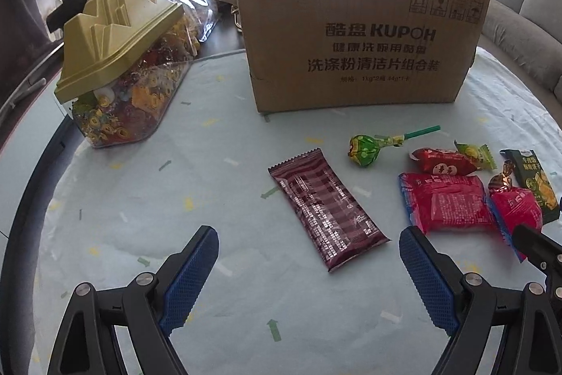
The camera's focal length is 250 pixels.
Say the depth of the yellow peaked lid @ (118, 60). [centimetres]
16.3 cm
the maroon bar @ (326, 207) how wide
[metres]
0.041 m
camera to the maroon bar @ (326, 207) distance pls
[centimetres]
17.0 cm
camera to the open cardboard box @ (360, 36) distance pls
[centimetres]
18.6 cm
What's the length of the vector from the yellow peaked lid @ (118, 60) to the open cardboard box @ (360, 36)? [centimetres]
21.8 cm
